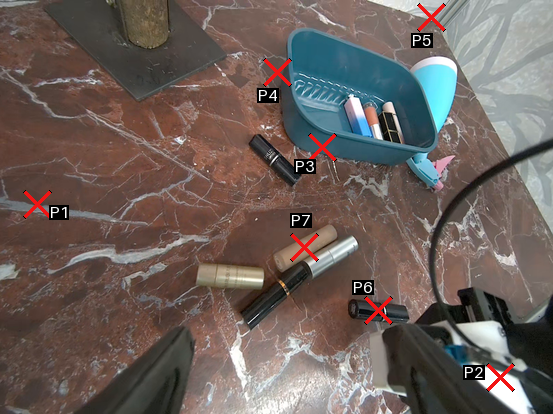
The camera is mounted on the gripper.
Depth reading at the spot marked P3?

311mm

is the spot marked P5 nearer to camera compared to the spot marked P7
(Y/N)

N

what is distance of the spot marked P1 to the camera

220mm

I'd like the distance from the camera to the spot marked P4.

368mm

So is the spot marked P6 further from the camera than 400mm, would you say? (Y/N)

N

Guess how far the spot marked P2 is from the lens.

135mm

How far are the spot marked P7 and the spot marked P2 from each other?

177mm

